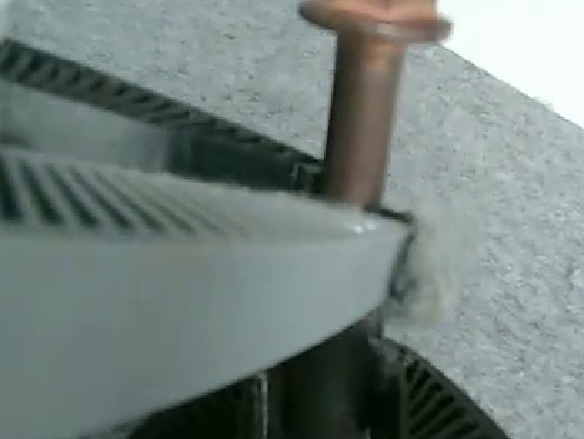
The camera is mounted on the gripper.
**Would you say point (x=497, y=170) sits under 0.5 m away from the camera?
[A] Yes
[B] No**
[A] Yes

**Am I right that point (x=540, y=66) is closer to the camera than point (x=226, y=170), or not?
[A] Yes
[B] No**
[B] No

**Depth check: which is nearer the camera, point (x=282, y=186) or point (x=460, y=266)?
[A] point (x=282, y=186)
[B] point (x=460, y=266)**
[A] point (x=282, y=186)

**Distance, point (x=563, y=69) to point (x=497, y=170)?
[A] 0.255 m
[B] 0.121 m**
[B] 0.121 m

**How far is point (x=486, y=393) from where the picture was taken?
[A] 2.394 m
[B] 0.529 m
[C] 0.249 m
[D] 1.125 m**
[C] 0.249 m

